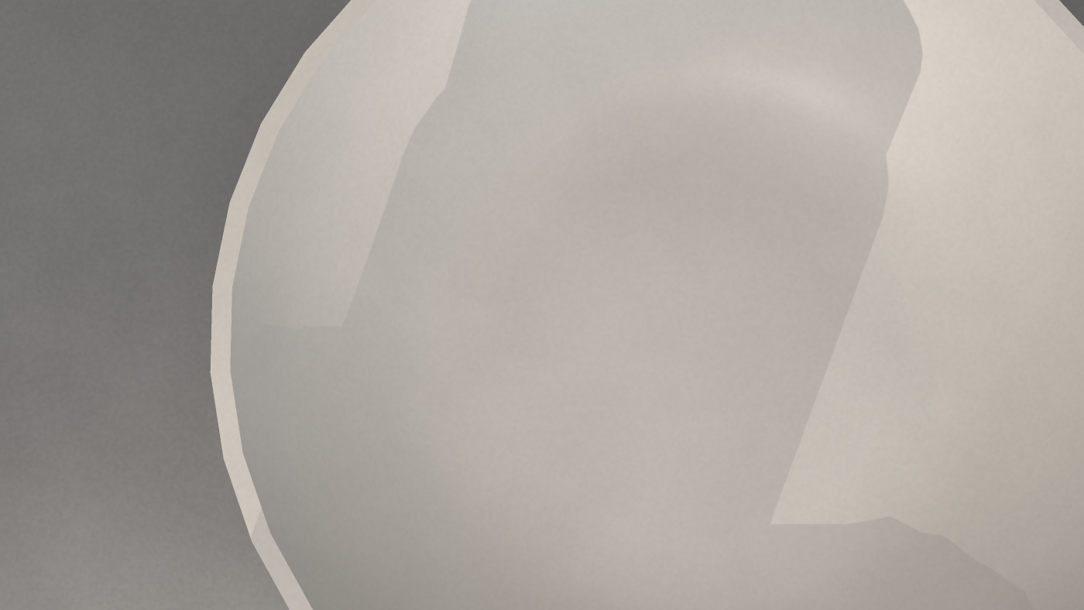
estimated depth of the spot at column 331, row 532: 0.304 meters
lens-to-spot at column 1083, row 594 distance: 0.298 meters
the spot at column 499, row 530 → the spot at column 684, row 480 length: 0.031 meters
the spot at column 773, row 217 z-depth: 0.328 meters
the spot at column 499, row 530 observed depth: 0.319 meters
